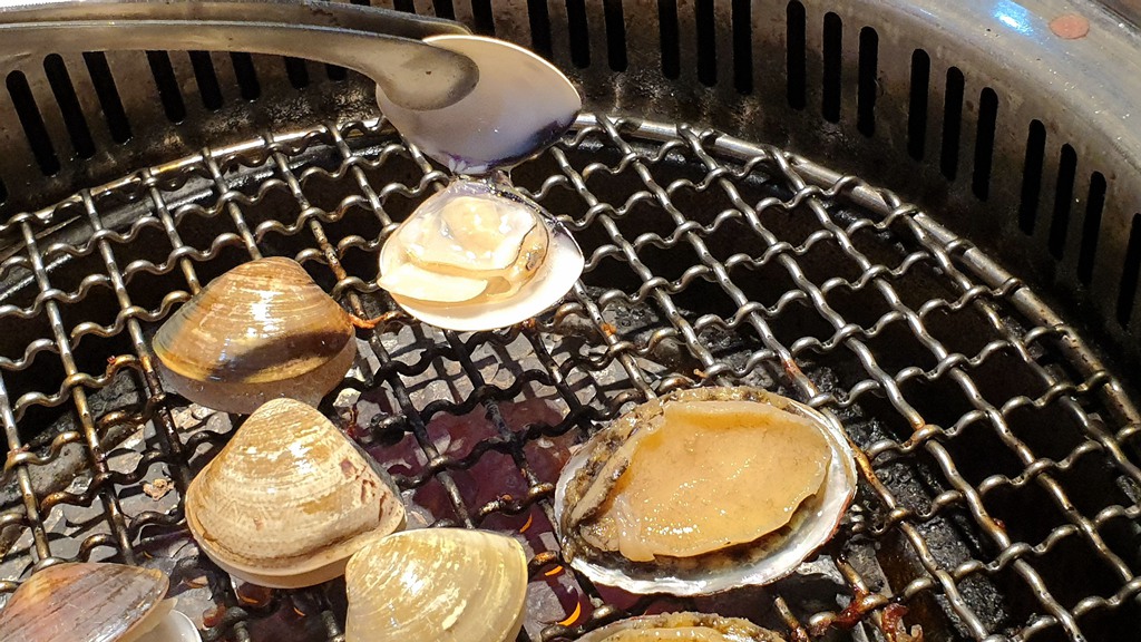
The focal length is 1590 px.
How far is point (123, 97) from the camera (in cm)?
55.4
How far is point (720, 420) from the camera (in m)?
0.439
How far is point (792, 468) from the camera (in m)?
0.431
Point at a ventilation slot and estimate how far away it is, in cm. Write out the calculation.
Pixel: (1032, 176)
Opposite edges: (1026, 233), (1039, 120)
Apparent span = sqrt((1039 - 1026)**2 + (233 - 120)**2) = 114 px
Real span ~ 3.5 cm
Distance from the camera = focal length * real span / apparent span = 1590 * 3.5 / 114 = 48.8 cm
